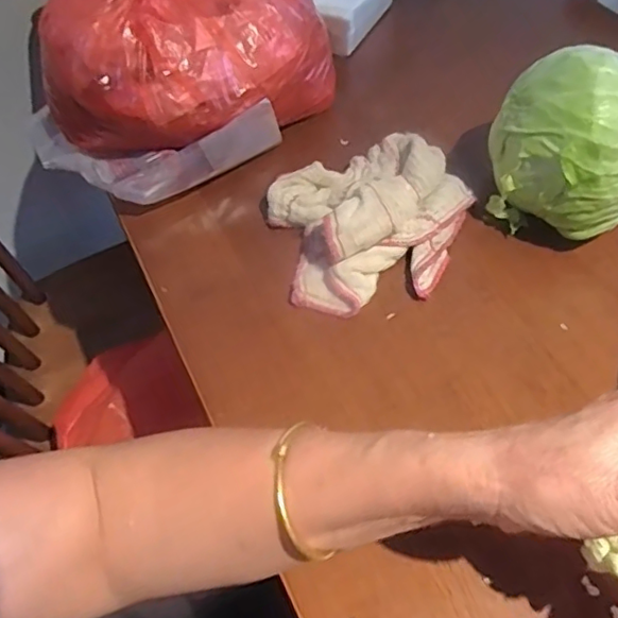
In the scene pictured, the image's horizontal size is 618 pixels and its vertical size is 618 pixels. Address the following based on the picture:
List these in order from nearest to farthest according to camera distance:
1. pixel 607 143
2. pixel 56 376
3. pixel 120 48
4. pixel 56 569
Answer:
pixel 56 569 < pixel 607 143 < pixel 120 48 < pixel 56 376

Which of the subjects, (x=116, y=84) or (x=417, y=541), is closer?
(x=417, y=541)

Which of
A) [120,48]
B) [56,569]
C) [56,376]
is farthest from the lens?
[56,376]

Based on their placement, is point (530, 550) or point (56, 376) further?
point (56, 376)

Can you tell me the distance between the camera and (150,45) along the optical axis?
1.447 ft

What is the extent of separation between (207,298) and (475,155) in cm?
27.1

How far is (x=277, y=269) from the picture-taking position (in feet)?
1.51

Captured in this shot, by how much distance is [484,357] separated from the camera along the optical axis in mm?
408

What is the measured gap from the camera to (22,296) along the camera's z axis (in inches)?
33.51

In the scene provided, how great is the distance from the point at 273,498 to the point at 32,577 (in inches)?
4.22

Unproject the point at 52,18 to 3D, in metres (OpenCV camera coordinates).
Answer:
(-0.197, -0.224, 0.458)

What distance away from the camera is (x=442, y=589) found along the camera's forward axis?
33.6 centimetres

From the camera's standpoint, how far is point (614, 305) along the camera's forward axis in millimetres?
423

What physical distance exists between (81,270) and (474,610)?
2.373ft

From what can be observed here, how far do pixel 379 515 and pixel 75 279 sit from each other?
71.4 cm

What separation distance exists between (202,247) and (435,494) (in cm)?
30.5

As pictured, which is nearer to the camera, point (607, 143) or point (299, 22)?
point (607, 143)

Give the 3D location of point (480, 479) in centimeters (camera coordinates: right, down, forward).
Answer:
(7.1, 6.8, 25.1)

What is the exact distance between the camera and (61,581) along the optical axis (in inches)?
12.43

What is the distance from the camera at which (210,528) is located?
313 mm

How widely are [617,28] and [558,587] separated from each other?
65.3cm

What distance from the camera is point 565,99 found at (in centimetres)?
38.4

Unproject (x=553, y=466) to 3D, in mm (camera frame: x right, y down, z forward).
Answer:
(96, 61, 237)
